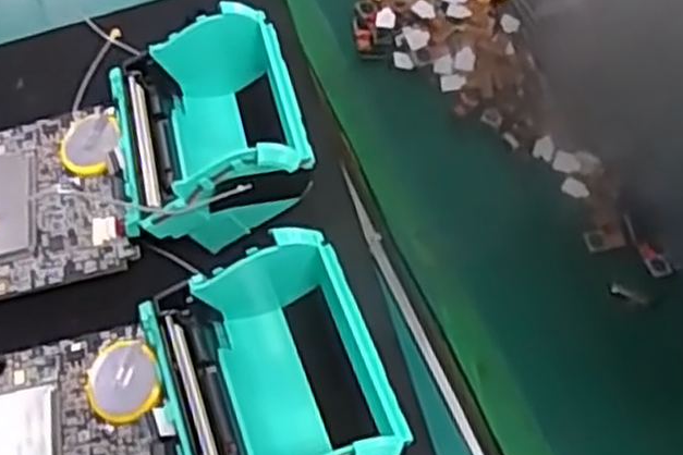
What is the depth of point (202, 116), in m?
0.26
